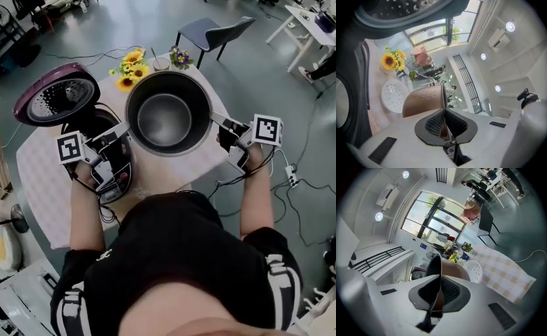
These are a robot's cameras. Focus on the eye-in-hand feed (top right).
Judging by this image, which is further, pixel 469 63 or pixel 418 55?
pixel 469 63

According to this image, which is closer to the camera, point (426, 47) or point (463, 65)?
point (426, 47)

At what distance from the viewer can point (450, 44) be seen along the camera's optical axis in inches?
134.95

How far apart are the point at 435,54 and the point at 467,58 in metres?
3.261

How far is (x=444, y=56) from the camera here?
169.28 inches

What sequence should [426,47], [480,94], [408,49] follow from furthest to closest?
[480,94], [426,47], [408,49]

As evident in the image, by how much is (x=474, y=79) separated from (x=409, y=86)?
507.8cm

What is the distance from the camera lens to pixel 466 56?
454.6cm

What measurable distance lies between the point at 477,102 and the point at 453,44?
5.596 m

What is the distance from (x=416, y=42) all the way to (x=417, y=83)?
2.645 meters

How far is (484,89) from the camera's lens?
159.05 inches

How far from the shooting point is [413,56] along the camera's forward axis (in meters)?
2.412

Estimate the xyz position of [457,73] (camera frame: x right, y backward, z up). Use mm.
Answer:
(1452, -4371, 965)

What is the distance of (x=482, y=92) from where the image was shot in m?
4.045

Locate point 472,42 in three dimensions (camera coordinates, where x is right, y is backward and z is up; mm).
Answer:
(2628, -3255, 3643)

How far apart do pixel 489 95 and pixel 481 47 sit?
4911 millimetres

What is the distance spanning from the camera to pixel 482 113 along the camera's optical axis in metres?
3.790

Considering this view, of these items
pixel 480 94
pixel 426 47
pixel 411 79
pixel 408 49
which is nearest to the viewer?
pixel 411 79

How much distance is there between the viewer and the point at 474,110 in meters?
4.105

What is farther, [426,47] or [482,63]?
[482,63]

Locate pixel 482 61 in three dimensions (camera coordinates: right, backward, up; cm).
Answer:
(417.2, -411.4, 233.6)

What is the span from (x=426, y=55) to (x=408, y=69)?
1336 millimetres

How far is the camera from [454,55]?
14.913 ft
